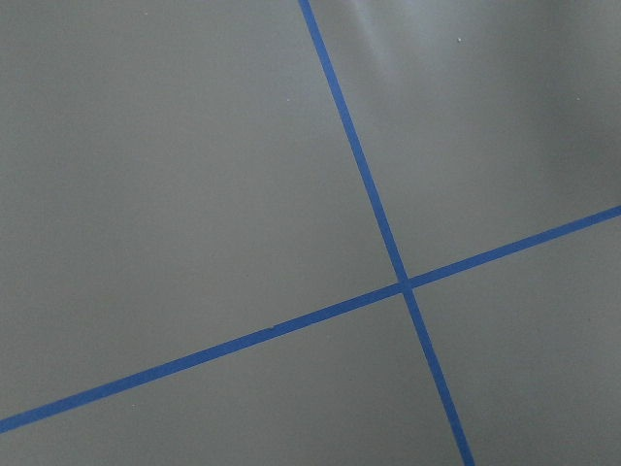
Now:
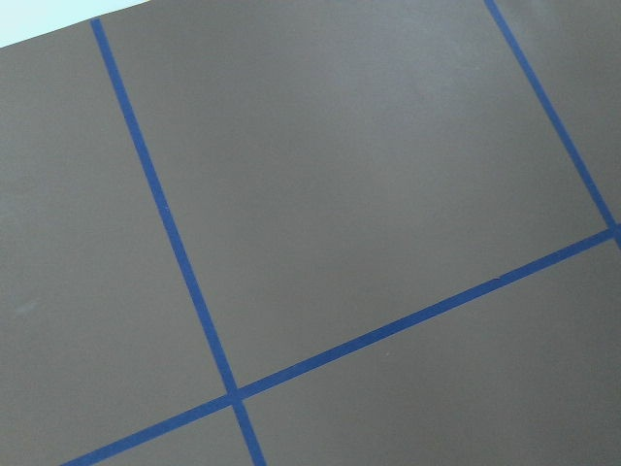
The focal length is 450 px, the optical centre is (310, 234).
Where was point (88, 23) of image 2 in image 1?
out of view
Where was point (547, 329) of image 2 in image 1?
[317, 385]
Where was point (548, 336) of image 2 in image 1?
[317, 392]
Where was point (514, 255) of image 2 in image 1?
[295, 304]
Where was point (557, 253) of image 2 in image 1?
[340, 305]
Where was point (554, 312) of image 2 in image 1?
[327, 367]
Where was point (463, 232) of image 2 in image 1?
[243, 275]
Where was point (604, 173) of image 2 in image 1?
[405, 225]
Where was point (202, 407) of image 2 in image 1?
out of view
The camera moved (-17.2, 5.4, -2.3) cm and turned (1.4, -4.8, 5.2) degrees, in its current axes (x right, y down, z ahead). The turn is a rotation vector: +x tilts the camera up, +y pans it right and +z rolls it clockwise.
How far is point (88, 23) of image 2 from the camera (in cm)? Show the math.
Match in image 1: out of view, so can't triangulate
Depth by eye ≈ 46.3 cm
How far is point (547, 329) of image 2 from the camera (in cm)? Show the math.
Match in image 1: (317, 385)
Lens distortion: small
Corrected for the turn = (317, 385) rotated by (-1.4, 4.8, -5.2) degrees = (369, 395)
Disparity in x = 369 − 547 = -178 px
Pixels from centre = 369 − 310 = 59 px
Depth = (focal length × move right − pixels from centre × move ahead) ÷ disparity = (450 × (-17.2) − 59 × (-2.3)) ÷ (-178) = (-7740 − (-135.7)) ÷ (-178) = -7604.3 ÷ (-178) = 42.7 cm
